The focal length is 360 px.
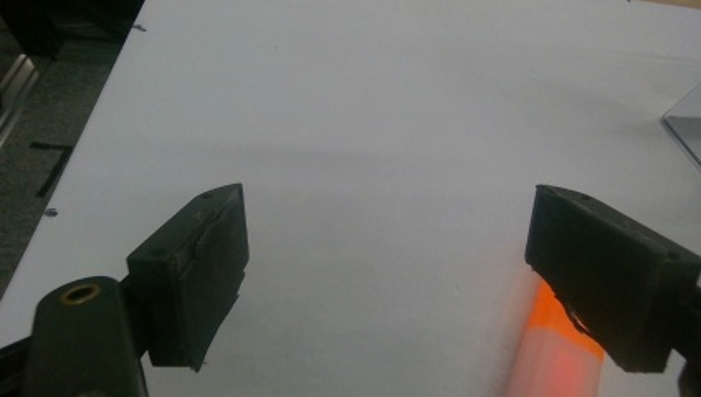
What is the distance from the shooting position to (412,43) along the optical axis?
9.45 inches

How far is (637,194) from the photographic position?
0.193 m

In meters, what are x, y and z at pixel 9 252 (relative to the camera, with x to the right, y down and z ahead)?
(-0.733, 0.115, 0.765)

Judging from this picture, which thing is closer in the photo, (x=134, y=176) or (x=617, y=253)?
(x=617, y=253)

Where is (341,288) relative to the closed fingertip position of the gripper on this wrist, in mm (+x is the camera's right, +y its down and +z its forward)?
(-13, 32, 25)

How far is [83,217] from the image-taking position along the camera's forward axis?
13.7 cm

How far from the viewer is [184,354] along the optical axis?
6.7 cm

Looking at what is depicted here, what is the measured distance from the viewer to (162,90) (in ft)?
0.592

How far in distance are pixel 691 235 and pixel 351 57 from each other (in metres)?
0.207

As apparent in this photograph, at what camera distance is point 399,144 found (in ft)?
0.605

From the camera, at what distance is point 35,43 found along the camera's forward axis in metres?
1.062

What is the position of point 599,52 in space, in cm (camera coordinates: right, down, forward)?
(19.3, -11.4, 27.6)

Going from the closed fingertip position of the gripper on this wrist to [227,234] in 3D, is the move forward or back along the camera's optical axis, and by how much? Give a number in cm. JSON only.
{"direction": "back", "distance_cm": 2.9}

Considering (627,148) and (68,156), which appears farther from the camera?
(68,156)

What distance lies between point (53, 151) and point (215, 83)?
3.339ft

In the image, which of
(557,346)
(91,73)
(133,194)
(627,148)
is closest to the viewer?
(557,346)

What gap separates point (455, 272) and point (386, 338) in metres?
0.042

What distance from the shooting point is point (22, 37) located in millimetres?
1037

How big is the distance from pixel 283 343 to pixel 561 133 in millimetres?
194

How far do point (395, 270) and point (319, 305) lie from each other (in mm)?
34

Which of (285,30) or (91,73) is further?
(91,73)

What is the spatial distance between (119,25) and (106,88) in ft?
4.046

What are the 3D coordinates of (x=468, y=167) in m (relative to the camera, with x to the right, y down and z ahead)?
(0.060, -0.016, 0.183)

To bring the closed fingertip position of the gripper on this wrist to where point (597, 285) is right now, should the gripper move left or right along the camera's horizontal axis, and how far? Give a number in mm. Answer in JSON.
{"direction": "right", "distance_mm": 42}

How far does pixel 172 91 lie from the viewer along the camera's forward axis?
0.181 meters

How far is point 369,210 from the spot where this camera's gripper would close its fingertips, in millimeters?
48

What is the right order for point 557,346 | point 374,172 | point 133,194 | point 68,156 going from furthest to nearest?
point 68,156 → point 374,172 → point 133,194 → point 557,346
